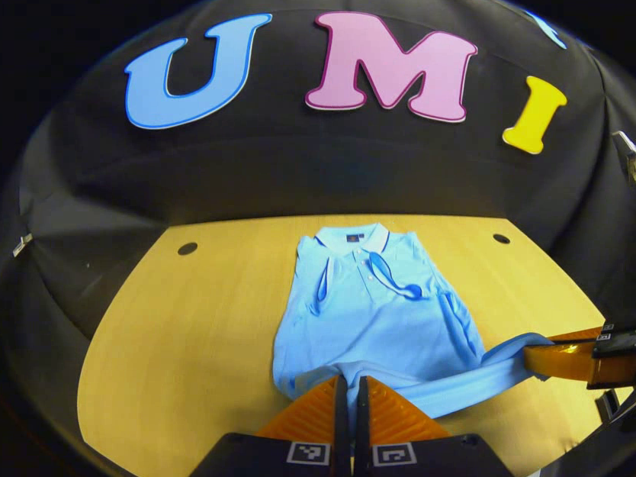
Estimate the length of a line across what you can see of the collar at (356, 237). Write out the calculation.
Actual size ≈ 16.7 cm
Edge pixels: (316, 239), (388, 237)
Size in pixels = √((388 - 316)² + (239 - 237)²) = 72 px
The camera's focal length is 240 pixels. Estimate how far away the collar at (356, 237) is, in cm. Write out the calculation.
Depth = focal length × actual size / size in pixels = 240 × 16.7 / 72 = 55.7 cm
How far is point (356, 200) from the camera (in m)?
0.59
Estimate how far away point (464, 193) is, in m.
0.60
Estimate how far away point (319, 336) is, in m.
0.34
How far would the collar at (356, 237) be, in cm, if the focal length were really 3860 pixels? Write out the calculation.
Depth = focal length × actual size / size in pixels = 3860 × 16.7 / 72 = 895.3 cm
